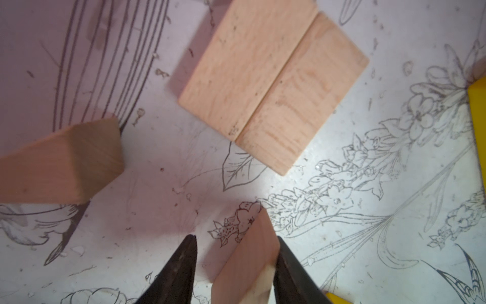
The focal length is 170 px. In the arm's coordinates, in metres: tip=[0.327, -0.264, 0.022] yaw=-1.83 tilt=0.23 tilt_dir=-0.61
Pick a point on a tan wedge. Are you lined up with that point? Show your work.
Tan wedge: at (249, 260)
Spot straight below the gripper: (233, 230)
Error right in the image ≈ 0.007 m
Error up in the image ≈ -0.003 m
Image right, in the arm's axes = (cos(yaw), sin(yaw)) = (cos(-1.83), sin(-1.83)) = (-0.256, -0.967)
Image up, in the arm's axes = (-sin(yaw), cos(yaw)) = (0.967, -0.256)
Move = error right × image right + error up × image up = 0.007 × (-0.256, -0.967) + (-0.003) × (0.967, -0.256) = (-0.005, -0.006) m
Goal = tip + move = (0.327, -0.264) + (-0.005, -0.006) = (0.322, -0.270) m
Length of the move = √((-0.005)² + (-0.006)²) = 0.008 m
Lined up (within 0.02 m)? 0.008 < 0.02, so yes
